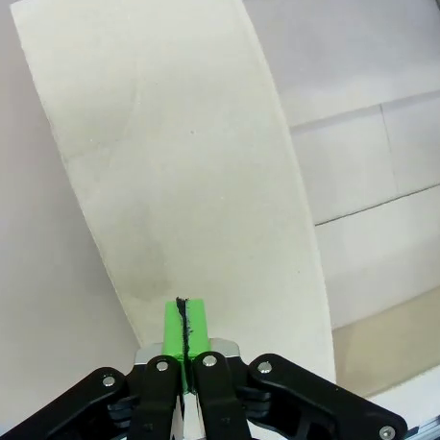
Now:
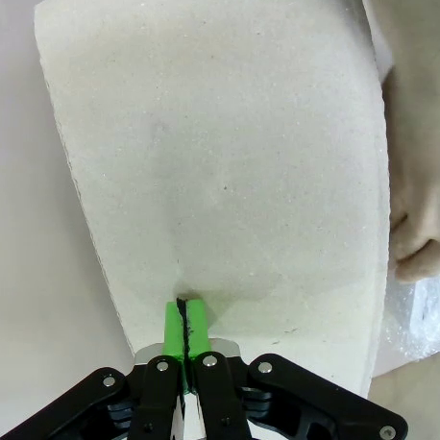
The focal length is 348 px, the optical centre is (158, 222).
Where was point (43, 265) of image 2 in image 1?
[83, 222]
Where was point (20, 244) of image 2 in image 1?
[67, 208]
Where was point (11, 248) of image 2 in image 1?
[60, 211]
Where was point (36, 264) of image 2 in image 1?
[79, 222]
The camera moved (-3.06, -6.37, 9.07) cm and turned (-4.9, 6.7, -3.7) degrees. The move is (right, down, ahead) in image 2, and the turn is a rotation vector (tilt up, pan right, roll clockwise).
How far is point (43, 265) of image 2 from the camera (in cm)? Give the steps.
In image 1: (83, 222)
Lens distortion: too large to triangulate
Depth ≈ 23.0 cm
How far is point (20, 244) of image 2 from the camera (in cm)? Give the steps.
In image 1: (67, 208)
Lens distortion: too large to triangulate
Depth ≈ 22.5 cm
